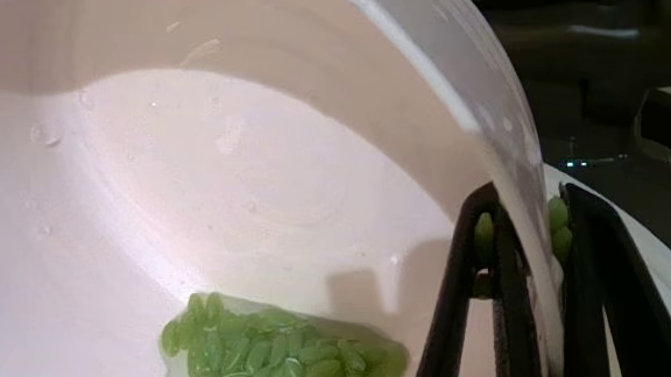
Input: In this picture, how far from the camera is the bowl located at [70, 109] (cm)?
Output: 19.0 cm from the camera.
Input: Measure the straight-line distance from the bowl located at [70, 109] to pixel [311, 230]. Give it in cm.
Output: Around 6.2 cm, point to point.
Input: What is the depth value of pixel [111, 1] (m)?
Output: Looks like 0.172 m.
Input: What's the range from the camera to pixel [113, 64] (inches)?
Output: It's 7.1 in away.
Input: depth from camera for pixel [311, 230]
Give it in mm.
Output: About 184 mm from the camera.
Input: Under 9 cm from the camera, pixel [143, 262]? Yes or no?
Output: no
